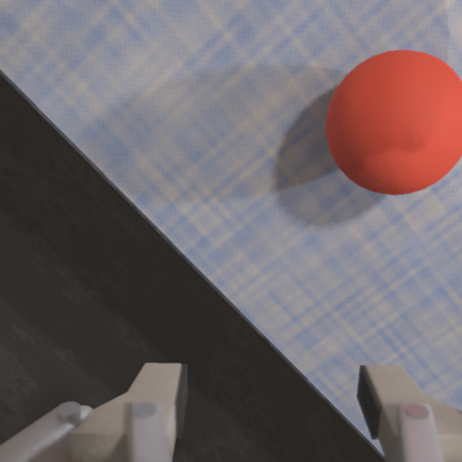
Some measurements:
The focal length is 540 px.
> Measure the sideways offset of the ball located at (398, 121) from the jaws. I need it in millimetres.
Right 35 millimetres
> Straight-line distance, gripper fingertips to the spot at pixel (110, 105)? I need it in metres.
0.11 metres
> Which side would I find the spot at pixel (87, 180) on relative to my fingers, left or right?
Left
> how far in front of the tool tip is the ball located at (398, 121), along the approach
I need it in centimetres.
3 centimetres
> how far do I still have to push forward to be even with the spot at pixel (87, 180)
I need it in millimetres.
330 millimetres
